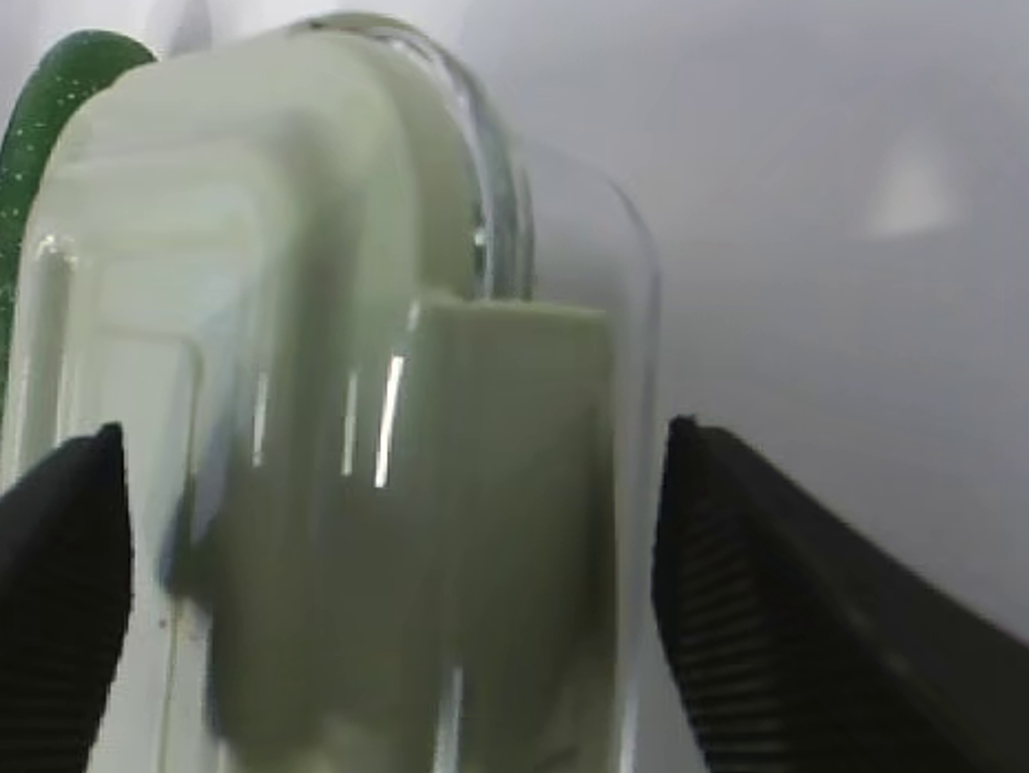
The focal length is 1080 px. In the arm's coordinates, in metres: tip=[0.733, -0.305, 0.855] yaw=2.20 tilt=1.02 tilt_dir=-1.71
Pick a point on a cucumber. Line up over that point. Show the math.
Cucumber: pixel (87, 60)
Going straight down, the gripper lands at: (388, 498)
Error right in the image ≈ -0.123 m
Error up in the image ≈ 0.097 m
Image right, in the arm's axes = (cos(yaw), sin(yaw)) = (cos(2.20), sin(2.20)) = (-0.589, 0.808)
Image up, in the arm's axes = (-sin(yaw), cos(yaw)) = (-0.808, -0.589)
Move = error right × image right + error up × image up = -0.123 × (-0.589, 0.808) + 0.097 × (-0.808, -0.589) = (-0.006, -0.157) m
Target = tip + move = (0.733, -0.305) + (-0.006, -0.157) = (0.727, -0.462) m
Length of the move = √((-0.006)² + (-0.157)²) = 0.157 m
Lined up already (within 0.02 m)? 0.157 ≥ 0.02, so no
